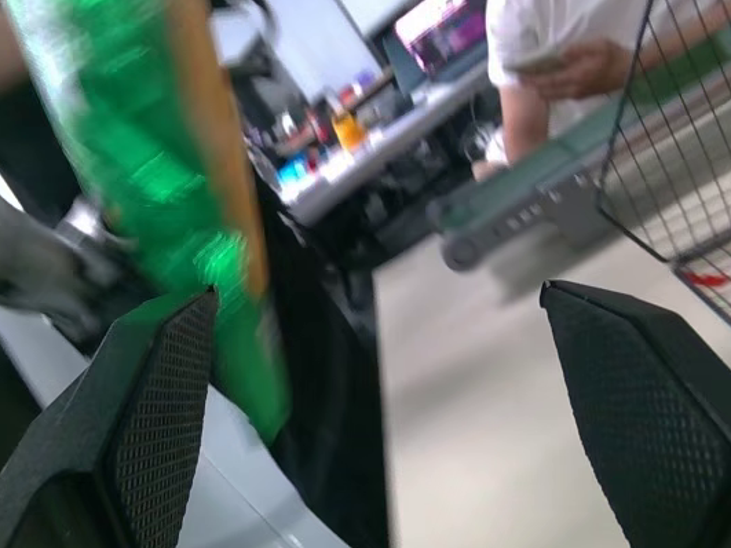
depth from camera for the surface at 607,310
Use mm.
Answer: 83 millimetres.
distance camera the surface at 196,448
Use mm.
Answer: 86 millimetres.
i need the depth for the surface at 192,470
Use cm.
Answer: 8.3 centimetres.
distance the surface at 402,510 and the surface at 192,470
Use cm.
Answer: 29.8 centimetres.
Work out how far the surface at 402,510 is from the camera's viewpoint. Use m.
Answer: 0.350 metres.
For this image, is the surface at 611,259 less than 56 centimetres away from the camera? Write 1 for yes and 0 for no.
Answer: 1
